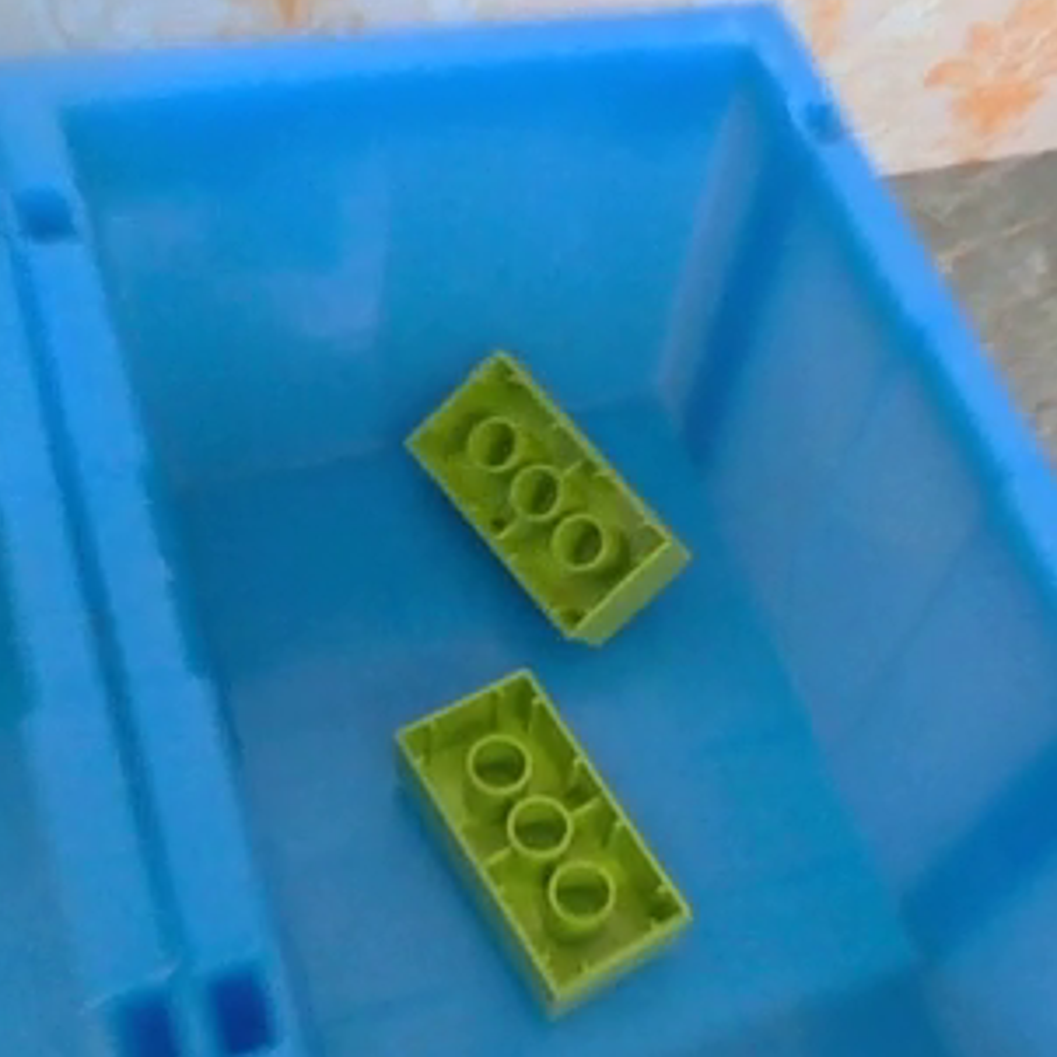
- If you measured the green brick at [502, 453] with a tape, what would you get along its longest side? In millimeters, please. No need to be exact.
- 68 mm
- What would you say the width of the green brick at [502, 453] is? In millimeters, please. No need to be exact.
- 32 mm
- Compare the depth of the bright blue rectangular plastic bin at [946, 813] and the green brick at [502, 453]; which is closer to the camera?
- the bright blue rectangular plastic bin
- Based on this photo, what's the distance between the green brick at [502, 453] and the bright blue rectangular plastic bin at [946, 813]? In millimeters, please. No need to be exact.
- 135 mm
